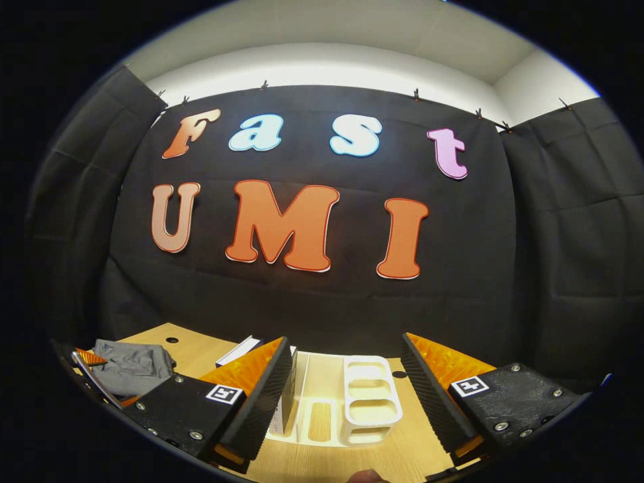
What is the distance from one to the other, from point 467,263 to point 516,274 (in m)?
0.298

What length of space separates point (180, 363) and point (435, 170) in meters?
1.133

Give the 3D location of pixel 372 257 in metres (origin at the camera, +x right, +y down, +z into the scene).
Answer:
(0.159, 0.058, 0.661)

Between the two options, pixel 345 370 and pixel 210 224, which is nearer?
pixel 345 370

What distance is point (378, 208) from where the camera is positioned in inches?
25.86

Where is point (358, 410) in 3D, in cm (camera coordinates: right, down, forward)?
(5.5, 32.4, 25.4)

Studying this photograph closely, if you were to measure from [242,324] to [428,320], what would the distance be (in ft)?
2.219

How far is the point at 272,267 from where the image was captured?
0.683 meters

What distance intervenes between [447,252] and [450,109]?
2.347 ft

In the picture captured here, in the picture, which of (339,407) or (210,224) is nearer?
(339,407)

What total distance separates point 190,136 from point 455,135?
110.1 cm

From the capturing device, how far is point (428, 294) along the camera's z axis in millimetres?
649

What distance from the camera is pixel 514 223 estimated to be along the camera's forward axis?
0.620 meters

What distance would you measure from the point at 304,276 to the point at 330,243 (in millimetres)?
143

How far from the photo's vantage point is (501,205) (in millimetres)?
623

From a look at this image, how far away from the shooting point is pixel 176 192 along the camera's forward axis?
0.700 metres

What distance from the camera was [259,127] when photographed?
687 mm

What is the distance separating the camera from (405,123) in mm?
649

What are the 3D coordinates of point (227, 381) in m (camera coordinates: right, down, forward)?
(-0.049, 0.079, 0.079)

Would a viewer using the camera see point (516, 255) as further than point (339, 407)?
Yes

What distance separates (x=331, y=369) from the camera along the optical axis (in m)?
0.419
